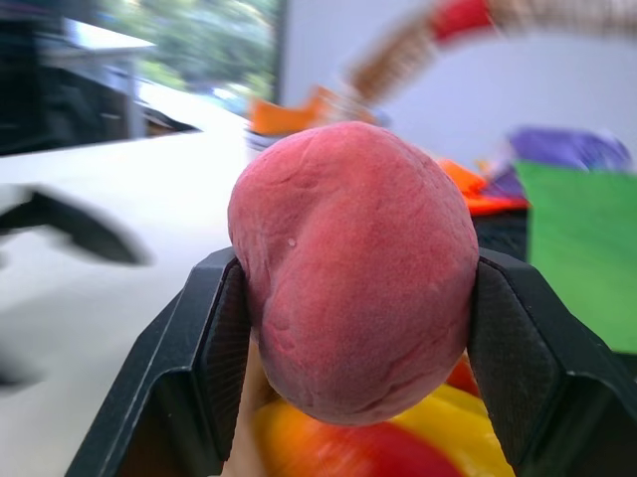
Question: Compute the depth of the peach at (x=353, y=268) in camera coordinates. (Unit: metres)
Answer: 0.073 metres

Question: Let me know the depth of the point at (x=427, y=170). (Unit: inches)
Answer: 3.4 inches

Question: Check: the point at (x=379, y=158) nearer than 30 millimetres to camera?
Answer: no

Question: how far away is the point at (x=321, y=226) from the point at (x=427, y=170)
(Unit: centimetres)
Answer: 2.8 centimetres

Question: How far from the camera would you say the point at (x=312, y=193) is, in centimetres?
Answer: 8.0 centimetres

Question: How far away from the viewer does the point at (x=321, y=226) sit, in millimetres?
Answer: 77 millimetres

